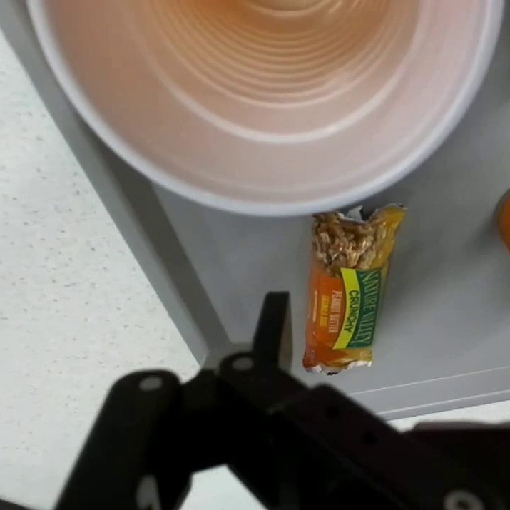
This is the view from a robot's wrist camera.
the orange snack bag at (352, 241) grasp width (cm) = 4.0
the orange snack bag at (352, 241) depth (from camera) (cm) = 26.5
